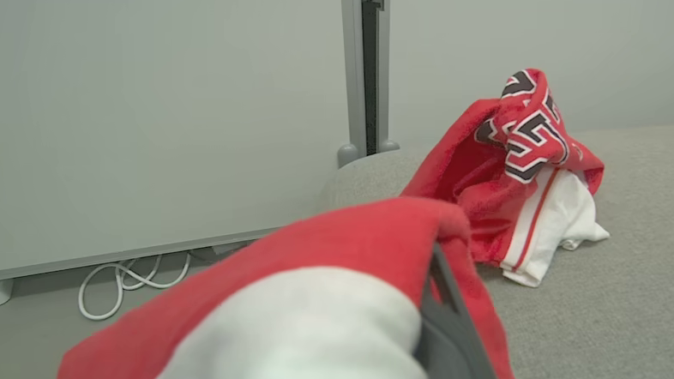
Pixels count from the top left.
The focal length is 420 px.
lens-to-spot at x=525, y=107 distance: 26.3 centimetres
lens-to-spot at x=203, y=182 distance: 78.5 centimetres
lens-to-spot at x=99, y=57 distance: 66.3 centimetres
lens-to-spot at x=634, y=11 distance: 72.0 centimetres
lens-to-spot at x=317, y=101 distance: 74.1 centimetres
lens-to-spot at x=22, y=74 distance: 66.0 centimetres
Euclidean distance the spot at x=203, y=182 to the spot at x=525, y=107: 63.1 centimetres
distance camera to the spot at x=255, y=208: 82.8 centimetres
